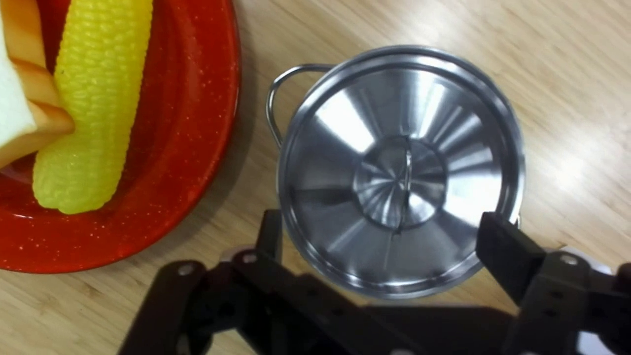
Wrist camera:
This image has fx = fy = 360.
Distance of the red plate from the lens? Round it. Approx. 22 centimetres
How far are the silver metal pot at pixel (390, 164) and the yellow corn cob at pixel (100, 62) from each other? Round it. Approx. 16 centimetres
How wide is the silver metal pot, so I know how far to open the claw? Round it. Approx. 13 centimetres
